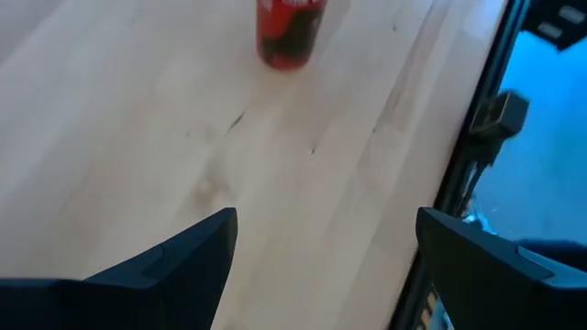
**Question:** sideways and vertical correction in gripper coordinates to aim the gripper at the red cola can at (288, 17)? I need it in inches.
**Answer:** You'd move 0.7 inches left and 3.6 inches up.

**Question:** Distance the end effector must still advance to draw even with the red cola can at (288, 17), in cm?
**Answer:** Something like 20.5 centimeters.

